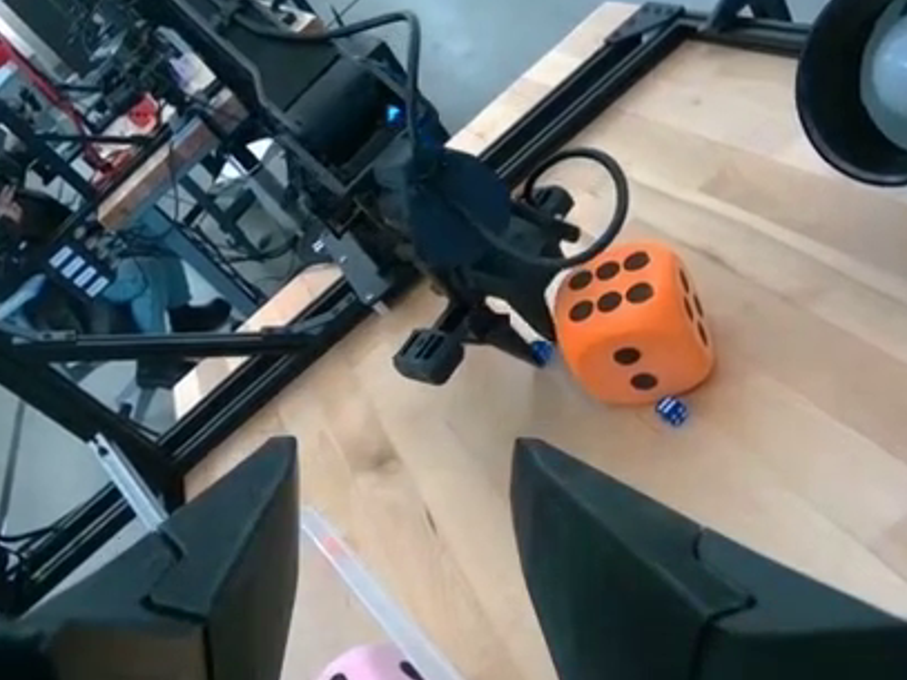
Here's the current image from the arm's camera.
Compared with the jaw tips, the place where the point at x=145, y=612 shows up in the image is lower.
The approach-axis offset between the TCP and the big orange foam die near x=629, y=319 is 0.329 m.
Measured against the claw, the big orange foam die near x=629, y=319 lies right.
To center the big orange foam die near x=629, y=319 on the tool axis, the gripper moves 0.164 m right and 0.086 m down.
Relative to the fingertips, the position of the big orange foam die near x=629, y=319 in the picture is higher.
